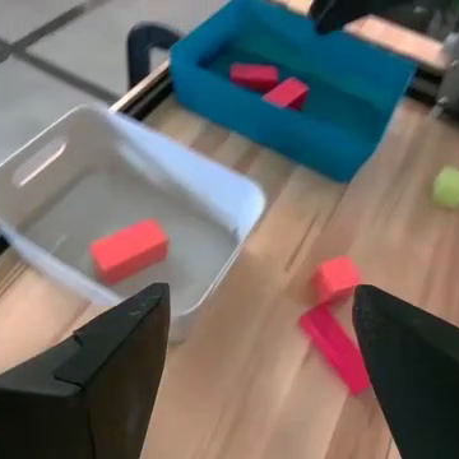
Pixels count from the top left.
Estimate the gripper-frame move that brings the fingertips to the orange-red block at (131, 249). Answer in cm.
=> It's 10 centimeters left, 8 centimeters down and 23 centimeters forward.
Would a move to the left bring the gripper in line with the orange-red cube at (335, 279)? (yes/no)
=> no
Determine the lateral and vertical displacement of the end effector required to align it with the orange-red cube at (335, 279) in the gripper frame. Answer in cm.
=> In the gripper frame, pointing the fingers straight at the orange-red cube at (335, 279) calls for a shift of 8 centimeters right and 11 centimeters down.
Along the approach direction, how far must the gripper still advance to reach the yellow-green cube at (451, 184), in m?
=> 0.35 meters along the approach axis.
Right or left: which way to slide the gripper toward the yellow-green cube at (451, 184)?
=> Right!
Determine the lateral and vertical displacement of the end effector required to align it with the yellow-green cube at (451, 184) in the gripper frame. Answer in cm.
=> Move 23 centimeters right and 5 centimeters down.
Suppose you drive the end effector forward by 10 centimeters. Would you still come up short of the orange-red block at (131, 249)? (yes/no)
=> yes
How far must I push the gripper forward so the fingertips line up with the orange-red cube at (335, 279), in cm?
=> About 23 centimeters.
